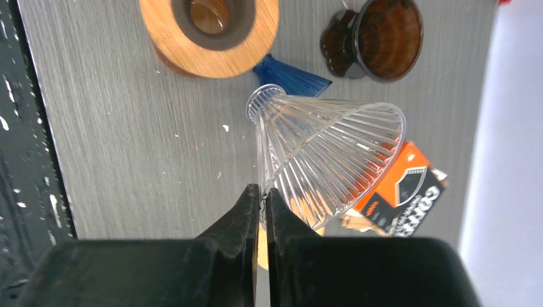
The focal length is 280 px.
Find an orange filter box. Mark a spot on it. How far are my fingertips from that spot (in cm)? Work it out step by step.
Where the fingertips would meet: at (262, 190), depth ≈ 14.9 cm
Orange filter box: at (396, 204), depth ≈ 43.7 cm
Forward = object depth - fingertip depth = 43.7 - 14.9 = 28.8 cm
Right of the fingertips ≈ 20.7 cm
Down from the fingertips ≈ 5.8 cm
Distance = √(forward² + right² + down²) = √(28.8² + 20.7² + 5.8²) = 35.9 cm
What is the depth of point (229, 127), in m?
0.37
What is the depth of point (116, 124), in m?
0.32
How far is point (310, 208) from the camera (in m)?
0.17
